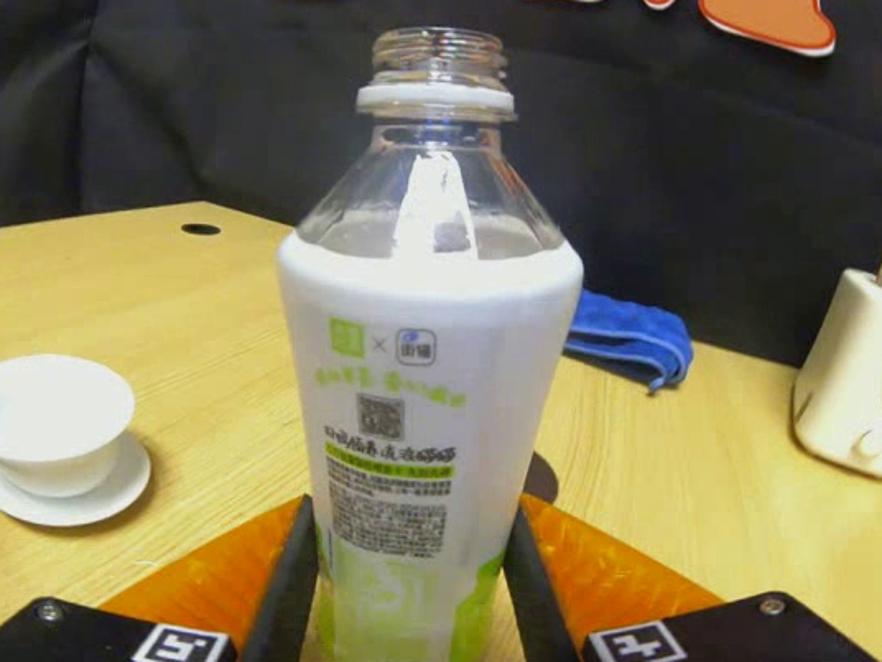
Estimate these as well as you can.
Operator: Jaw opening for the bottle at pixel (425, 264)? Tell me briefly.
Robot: The bottle at pixel (425, 264): about 48 millimetres.
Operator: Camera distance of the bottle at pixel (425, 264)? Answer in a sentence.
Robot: The depth is 80 millimetres.
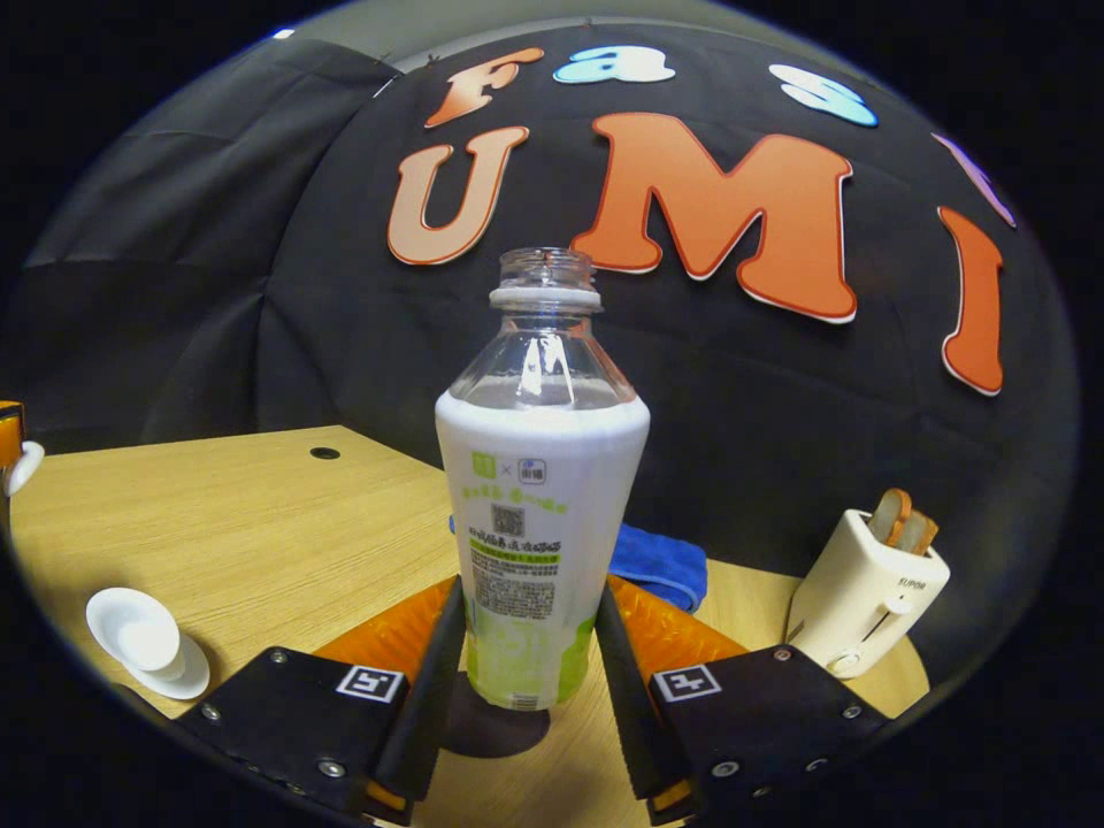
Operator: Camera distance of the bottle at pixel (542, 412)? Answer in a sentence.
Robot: The depth is 83 millimetres.
